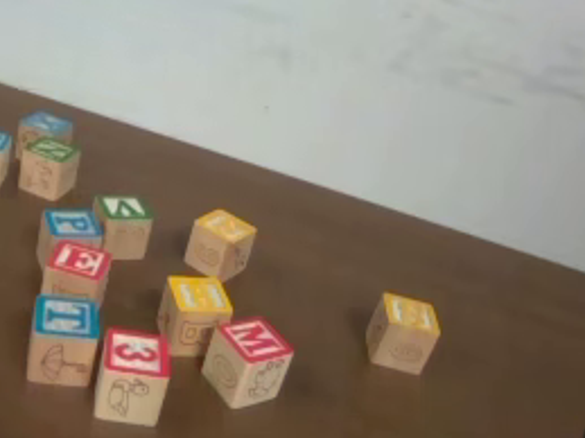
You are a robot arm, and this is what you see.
distance pixel [91, 267] to pixel [315, 348] (mm) ... 139
distance pixel [572, 357] to pixel [220, 407] (mm) ... 262
distance pixel [378, 195] to pixel [412, 294] (mm) ... 140
pixel [220, 407] z-depth (mm) ... 365
pixel [315, 348] camera depth (mm) ... 435
depth at pixel [91, 267] (mm) ... 381
camera range to pixel [531, 206] (mm) ... 630
